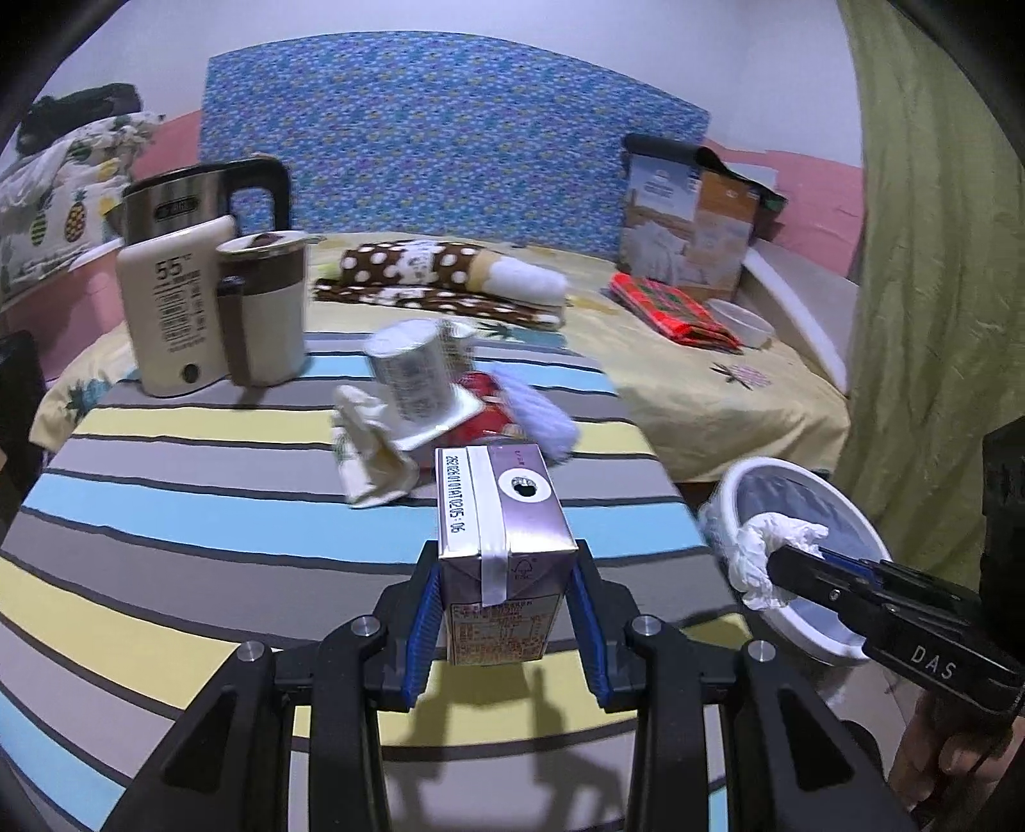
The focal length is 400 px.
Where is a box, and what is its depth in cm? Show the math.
Position in the image: (507, 547)
Edge pixels: (439, 558), (576, 548)
Span in the image = √((576 − 439)² + (558 − 548)²) = 137 px
True span ≈ 3.7 cm
Depth = focal length × true span ÷ span in the image = 400 × 3.7 ÷ 137 = 10.8 cm
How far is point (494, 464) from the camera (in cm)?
12.4
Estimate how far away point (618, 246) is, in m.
1.381
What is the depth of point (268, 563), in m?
0.187
